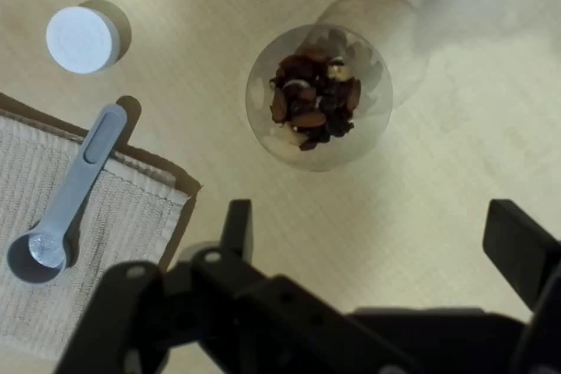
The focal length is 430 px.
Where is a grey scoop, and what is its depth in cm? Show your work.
Location: (79, 181)
Edge pixels: (23, 280), (117, 141)
Span in pixels = sqrt((117 - 23)**2 + (280 - 141)**2) = 168 px
Real span ~ 13.0 cm
Depth = focal length * real span / span in pixels = 430 * 13.0 / 168 = 33.3 cm
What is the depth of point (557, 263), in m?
0.12
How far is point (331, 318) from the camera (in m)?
0.09
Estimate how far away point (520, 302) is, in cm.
38.5
